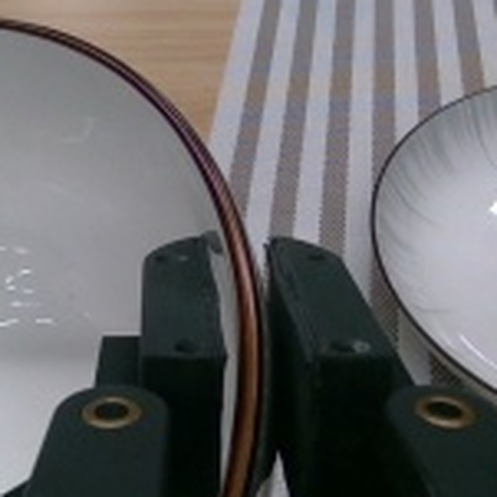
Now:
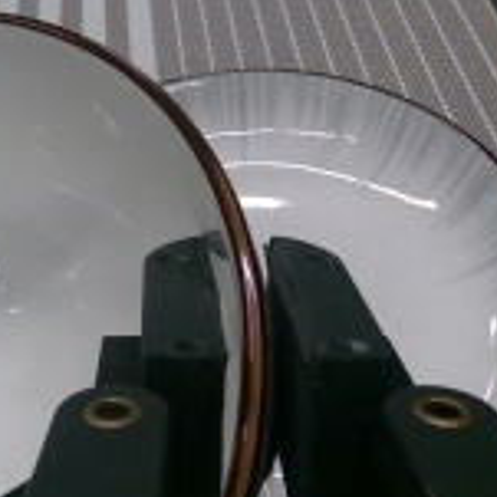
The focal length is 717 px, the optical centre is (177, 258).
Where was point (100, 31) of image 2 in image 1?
[451, 33]
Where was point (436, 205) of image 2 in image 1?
out of view
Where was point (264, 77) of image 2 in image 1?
out of view
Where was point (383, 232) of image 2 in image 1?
out of view
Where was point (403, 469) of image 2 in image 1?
on the gripper
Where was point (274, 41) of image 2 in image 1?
out of view
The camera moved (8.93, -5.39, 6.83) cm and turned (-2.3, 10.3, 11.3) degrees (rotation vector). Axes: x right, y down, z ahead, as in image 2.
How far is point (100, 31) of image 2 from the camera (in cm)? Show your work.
Match in image 1: (451, 33)
Lens distortion: small
Corrected for the turn = (451, 33) rotated by (2.3, -10.3, -11.3) degrees = (265, -24)
Shift in x = 265 - 100 = 165 px
Pixels from centre = 265 - 177 = 88 px
Depth = (focal length × move right - pixels from centre × move ahead) / shift = (717 × 8.93 - 88 × 6.83) / 165 = (6402.81 - 601.04) / 165 = 5801.77 / 165 = 35.2 cm
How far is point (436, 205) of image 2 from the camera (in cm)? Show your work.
Match in image 1: out of view, so can't triangulate
Depth by eye ≈ 24.2 cm
